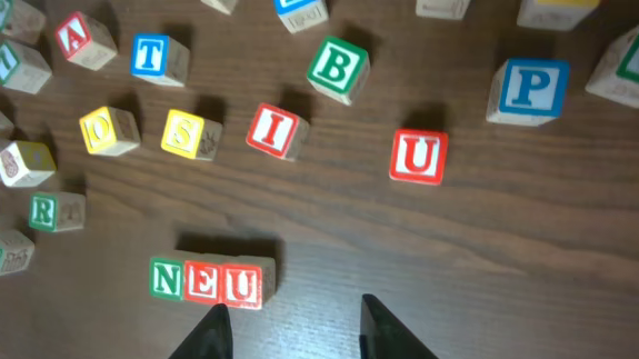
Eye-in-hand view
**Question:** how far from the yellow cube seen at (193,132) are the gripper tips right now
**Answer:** approximately 7.6 inches

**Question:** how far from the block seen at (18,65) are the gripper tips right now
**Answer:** approximately 13.5 inches

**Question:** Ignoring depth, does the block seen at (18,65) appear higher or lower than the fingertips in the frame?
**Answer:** higher

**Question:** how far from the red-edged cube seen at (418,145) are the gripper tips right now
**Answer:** approximately 6.2 inches

